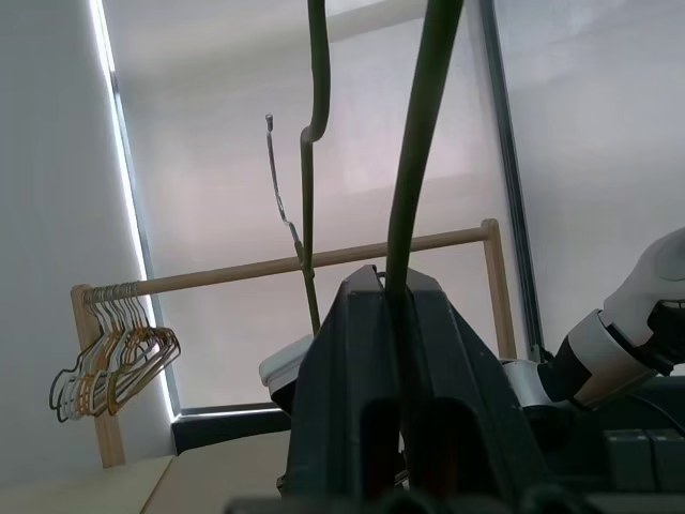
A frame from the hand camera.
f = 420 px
Is the spot at (x=351, y=299) nearer to the point the photo was taken from than the spot at (x=142, y=224)?
Yes.

depth of the spot at (x=558, y=382)
[cm] Tell me briefly.
Looks like 35.7 cm.

Which is the more faraway one, the spot at (x=653, y=282) or the spot at (x=111, y=373)? Tell me briefly.
Looks like the spot at (x=111, y=373).

What distance separates the spot at (x=351, y=299) from the spot at (x=617, y=305)? [cm] Tell me briefly.
I get 32.6 cm.

From the spot at (x=111, y=373), how far is the spot at (x=558, y=382)? [cm] Tell me briefly.
Straight line: 64.6 cm.

Quick one: depth of the spot at (x=630, y=342)? [cm] Tell me briefly.
31.0 cm or so.

